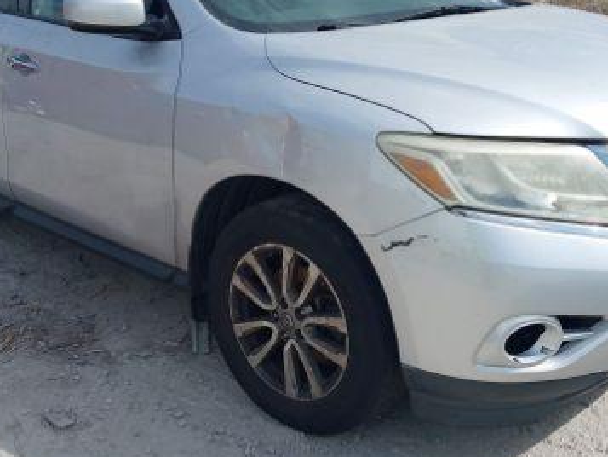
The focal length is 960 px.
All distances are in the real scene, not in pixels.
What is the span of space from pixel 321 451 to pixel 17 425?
43.0 inches

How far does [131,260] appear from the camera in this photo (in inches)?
150

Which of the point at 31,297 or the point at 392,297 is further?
the point at 31,297

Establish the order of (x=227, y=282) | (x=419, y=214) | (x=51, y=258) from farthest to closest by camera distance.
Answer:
(x=51, y=258) → (x=227, y=282) → (x=419, y=214)

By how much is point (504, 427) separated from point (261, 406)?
84 centimetres

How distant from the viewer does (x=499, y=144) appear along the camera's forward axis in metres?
2.67

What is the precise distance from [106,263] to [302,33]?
206 centimetres

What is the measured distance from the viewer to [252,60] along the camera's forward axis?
10.4 ft

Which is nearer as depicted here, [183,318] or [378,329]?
[378,329]

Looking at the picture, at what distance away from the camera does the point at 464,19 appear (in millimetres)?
3665

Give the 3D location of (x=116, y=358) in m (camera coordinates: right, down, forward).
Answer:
(-0.77, 0.53, 3.92)

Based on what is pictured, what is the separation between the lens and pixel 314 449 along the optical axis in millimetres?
3239

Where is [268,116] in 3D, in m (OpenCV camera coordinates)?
(-0.11, -0.35, 3.02)

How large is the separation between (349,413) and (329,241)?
23.1 inches

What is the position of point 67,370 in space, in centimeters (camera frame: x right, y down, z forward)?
(-94, 57, 382)

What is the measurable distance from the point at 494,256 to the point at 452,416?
1.87ft

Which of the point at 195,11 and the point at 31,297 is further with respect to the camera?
the point at 31,297

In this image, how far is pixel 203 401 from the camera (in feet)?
11.7

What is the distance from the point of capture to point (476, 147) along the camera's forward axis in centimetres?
267

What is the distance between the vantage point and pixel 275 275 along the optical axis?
10.4ft

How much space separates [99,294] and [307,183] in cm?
198

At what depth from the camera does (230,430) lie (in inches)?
132

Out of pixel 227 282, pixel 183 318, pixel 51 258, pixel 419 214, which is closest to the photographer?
pixel 419 214
